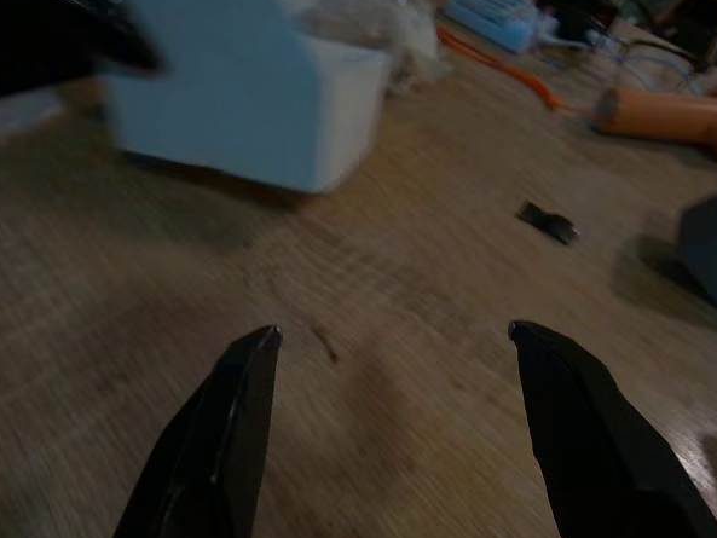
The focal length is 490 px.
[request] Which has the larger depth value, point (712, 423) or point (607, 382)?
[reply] Point (712, 423).
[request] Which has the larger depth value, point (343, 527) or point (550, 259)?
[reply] Point (550, 259).
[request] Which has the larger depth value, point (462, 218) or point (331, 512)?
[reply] Point (462, 218).
